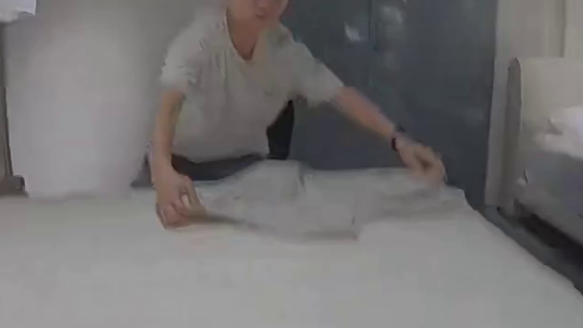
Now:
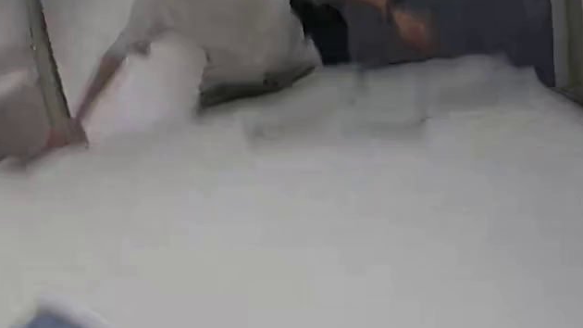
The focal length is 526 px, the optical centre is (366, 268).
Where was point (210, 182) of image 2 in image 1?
[146, 265]
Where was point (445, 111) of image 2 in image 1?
[377, 223]
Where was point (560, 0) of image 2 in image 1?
[500, 114]
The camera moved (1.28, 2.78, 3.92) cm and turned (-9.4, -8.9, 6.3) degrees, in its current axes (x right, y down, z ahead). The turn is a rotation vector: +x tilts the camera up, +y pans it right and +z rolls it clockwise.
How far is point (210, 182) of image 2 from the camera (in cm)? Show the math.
Same point in image 1: (146, 265)
Lens distortion: too large to triangulate
Depth by eye: about 78.3 cm
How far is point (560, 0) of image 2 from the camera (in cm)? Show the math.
Same point in image 1: (500, 114)
Lens distortion: too large to triangulate
Depth by eye: about 256.9 cm
